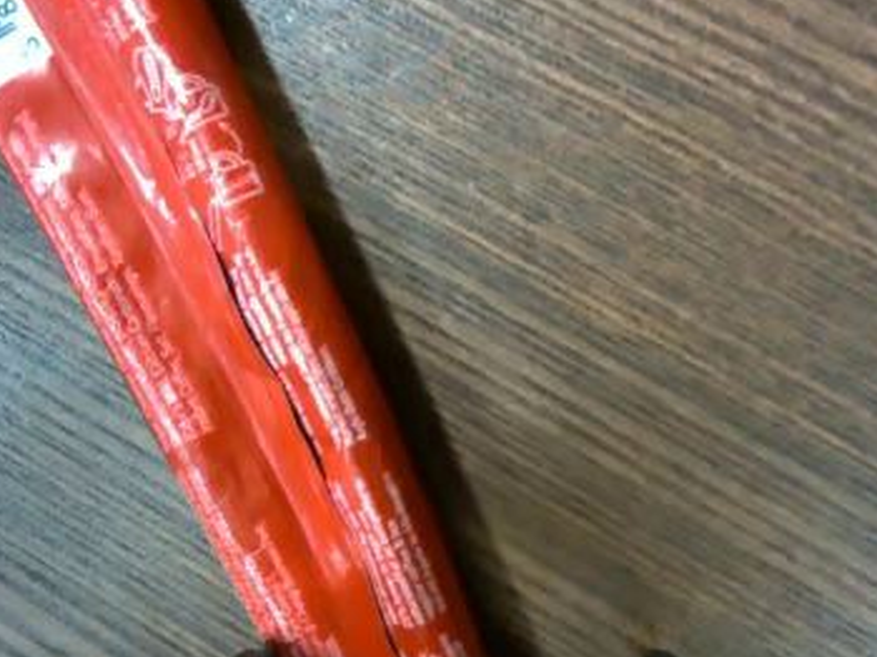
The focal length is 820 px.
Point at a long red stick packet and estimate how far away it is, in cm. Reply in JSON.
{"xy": [78, 38], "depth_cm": 8.3}
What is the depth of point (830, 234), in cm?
8.0
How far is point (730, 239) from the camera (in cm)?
8.2
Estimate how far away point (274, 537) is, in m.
0.092
